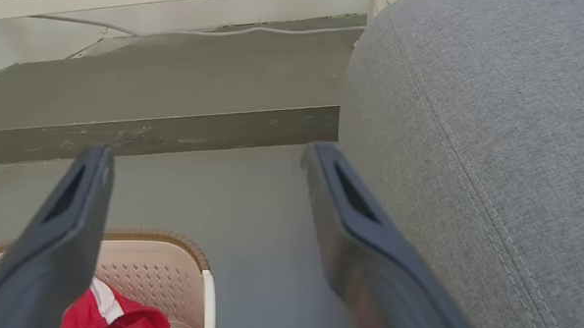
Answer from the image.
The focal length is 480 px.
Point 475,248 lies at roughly 29.2 centimeters from the camera.
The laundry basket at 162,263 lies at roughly 51.9 centimeters from the camera.
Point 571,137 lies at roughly 30.8 centimeters from the camera.
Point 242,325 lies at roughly 58.8 centimeters from the camera.
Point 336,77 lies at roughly 85.6 centimeters from the camera.
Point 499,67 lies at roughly 37.2 centimeters from the camera.
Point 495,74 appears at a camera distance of 36.7 centimeters.
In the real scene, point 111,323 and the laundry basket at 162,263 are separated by 8.1 centimeters, point to point.
